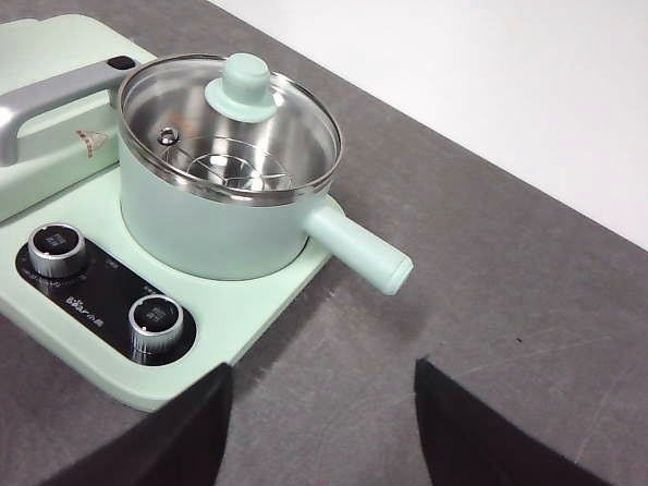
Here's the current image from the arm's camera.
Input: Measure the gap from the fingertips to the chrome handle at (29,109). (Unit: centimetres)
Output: About 31.1 cm straight-line.
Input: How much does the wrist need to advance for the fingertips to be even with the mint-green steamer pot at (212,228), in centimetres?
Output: 20.6 cm more.
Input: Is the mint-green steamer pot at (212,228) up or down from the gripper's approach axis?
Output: Move down.
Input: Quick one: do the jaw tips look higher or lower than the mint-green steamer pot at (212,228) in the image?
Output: The jaw tips are lower in the image.
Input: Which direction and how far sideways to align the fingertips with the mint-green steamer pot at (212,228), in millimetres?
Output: It comes to 73 mm left.
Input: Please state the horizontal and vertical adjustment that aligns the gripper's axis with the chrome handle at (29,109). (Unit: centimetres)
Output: Shift 19.4 cm left and 4.7 cm up.
